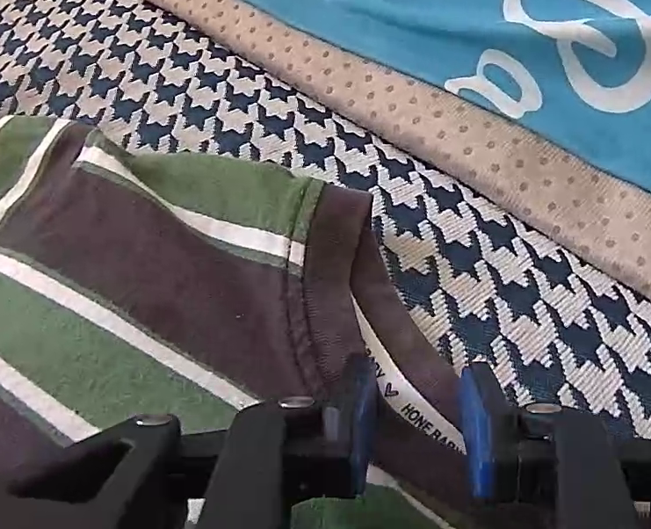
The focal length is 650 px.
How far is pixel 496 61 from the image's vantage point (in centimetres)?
25.1

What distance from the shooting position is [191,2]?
1.068ft

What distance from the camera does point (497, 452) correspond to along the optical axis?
9.5 centimetres

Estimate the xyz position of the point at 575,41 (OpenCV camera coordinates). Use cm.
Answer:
(9.4, -8.5, 22.7)

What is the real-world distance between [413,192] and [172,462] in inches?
6.72

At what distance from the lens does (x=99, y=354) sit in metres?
0.16

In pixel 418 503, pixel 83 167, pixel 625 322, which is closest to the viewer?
pixel 418 503

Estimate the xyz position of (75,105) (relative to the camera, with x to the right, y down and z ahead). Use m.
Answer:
(-0.111, -0.067, 0.267)

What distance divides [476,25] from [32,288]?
0.20m

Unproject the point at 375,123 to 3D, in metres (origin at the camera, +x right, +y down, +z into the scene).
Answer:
(0.020, -0.058, 0.268)

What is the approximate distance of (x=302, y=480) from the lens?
88 mm

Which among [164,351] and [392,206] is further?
[392,206]

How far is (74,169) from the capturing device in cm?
21.9

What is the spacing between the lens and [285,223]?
0.20 meters

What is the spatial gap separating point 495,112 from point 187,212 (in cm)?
12.5

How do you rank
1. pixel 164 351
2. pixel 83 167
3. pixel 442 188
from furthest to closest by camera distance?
pixel 442 188 → pixel 83 167 → pixel 164 351

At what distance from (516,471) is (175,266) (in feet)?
0.40

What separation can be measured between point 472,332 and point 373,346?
3.6 cm

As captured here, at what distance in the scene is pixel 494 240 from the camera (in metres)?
0.22

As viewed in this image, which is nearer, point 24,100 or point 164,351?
point 164,351

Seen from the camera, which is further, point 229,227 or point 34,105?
point 34,105

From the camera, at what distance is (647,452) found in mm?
81

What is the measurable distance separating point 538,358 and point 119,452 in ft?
0.43
